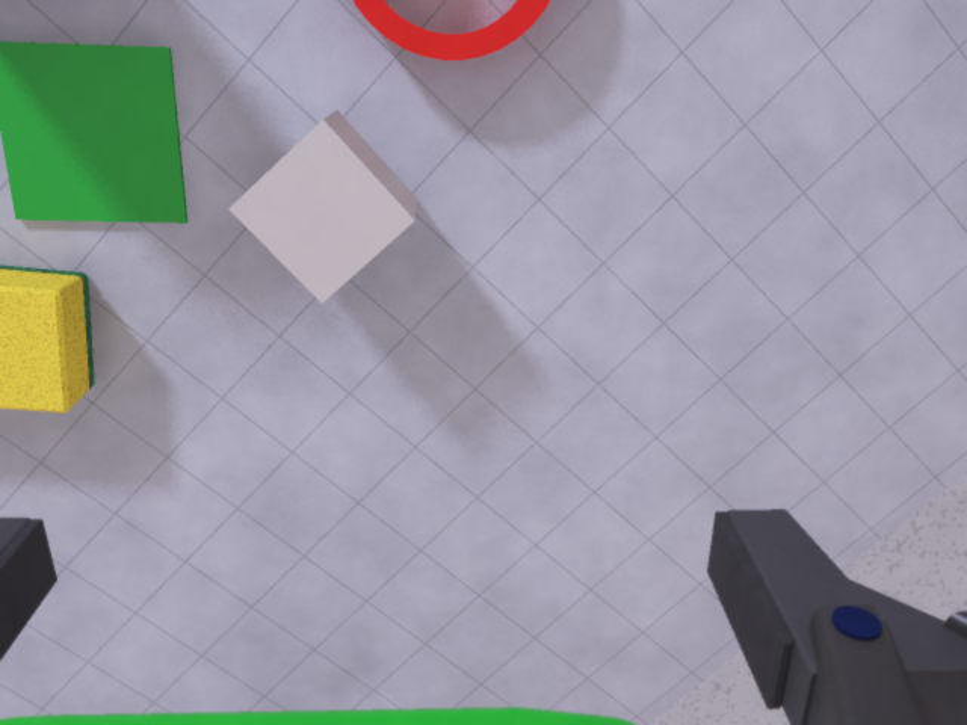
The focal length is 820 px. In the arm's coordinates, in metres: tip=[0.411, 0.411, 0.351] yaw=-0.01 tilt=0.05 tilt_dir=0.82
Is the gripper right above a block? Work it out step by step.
Block: at (327, 206)
Where the gripper would land: (417, 177)
Offset right in the image: about -0.037 m
Offset up in the image: about -0.003 m
Image right, in the arm's axes = (cos(yaw), sin(yaw)) = (cos(-0.01), sin(-0.01)) = (1.000, -0.010)
Image up, in the arm's axes = (-sin(yaw), cos(yaw)) = (0.010, 1.000)
Move = offset right * image right + offset up * image up = -0.037 * (1.000, -0.010) + (-0.003) * (0.010, 1.000) = (-0.037, -0.003) m
Goal = tip + move = (0.411, 0.411) + (-0.037, -0.003) = (0.374, 0.408) m
Length of the move = sqrt((-0.037)^2 + (-0.003)^2) = 0.037 m
Lined up (within 0.02 m)? 0.037 >= 0.02, so no
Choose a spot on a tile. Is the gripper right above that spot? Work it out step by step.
Tile: at (91, 133)
Where the gripper would land: (417, 177)
Offset right in the image: about -0.148 m
Offset up in the image: about 0.021 m
Image right, in the arm's axes = (cos(yaw), sin(yaw)) = (cos(-0.01), sin(-0.01)) = (1.000, -0.010)
Image up, in the arm's axes = (-sin(yaw), cos(yaw)) = (0.010, 1.000)
Move = offset right * image right + offset up * image up = -0.148 * (1.000, -0.010) + 0.021 * (0.010, 1.000) = (-0.148, 0.022) m
Goal = tip + move = (0.411, 0.411) + (-0.148, 0.022) = (0.263, 0.433) m
Length of the move = sqrt((-0.148)^2 + 0.022^2) = 0.150 m
Lined up (within 0.02 m)? 0.150 >= 0.02, so no
